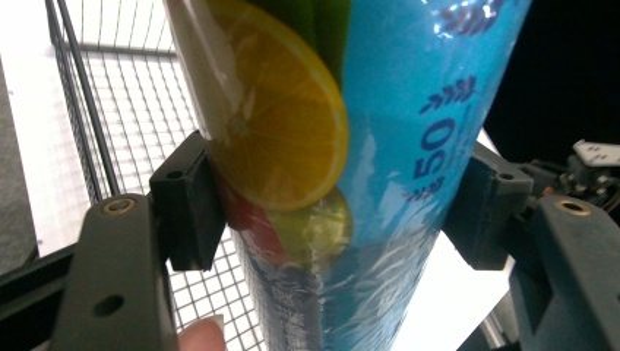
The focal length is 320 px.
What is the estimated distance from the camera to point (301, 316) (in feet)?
0.307

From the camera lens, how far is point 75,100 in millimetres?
267

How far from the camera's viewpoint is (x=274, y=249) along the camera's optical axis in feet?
0.264

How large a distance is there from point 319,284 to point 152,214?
0.147 feet

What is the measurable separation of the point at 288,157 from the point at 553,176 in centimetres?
55.5

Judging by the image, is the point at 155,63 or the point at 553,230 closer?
the point at 553,230

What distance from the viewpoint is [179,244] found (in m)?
0.081

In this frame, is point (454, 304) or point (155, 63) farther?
point (454, 304)

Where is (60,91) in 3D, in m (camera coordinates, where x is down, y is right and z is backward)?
(-0.074, -0.217, -0.274)

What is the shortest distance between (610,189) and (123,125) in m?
0.591

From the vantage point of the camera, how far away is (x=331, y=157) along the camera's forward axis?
0.061m

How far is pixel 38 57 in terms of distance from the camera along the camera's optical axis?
0.906ft

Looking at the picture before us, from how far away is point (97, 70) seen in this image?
11.56 inches

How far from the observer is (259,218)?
76 millimetres

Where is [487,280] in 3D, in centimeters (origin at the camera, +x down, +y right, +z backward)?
(16.0, 27.2, -48.3)

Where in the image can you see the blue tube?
(408, 110)

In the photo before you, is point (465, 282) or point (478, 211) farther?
point (465, 282)

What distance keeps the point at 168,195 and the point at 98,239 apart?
0.017 m
